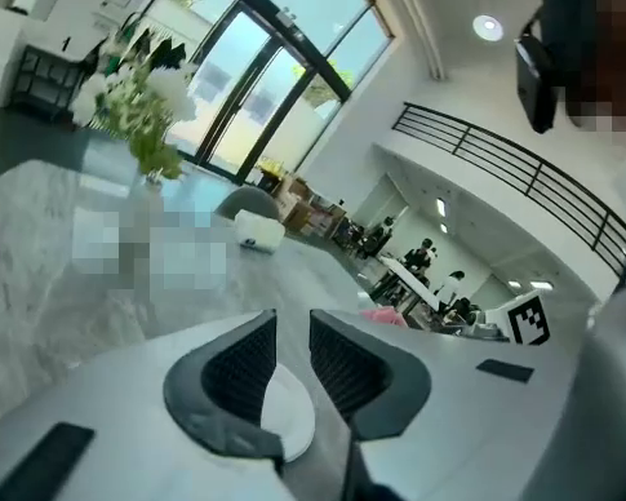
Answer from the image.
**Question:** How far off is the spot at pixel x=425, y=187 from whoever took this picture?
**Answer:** About 425.4 cm

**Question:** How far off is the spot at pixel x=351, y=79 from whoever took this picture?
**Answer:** About 279.3 cm

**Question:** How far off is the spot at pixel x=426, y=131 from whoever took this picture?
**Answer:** About 320.4 cm

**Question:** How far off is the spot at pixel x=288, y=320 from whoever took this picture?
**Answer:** About 42.7 cm

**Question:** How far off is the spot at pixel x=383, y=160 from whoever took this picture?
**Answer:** About 419.3 cm

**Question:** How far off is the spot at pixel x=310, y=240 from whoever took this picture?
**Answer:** About 357.5 cm

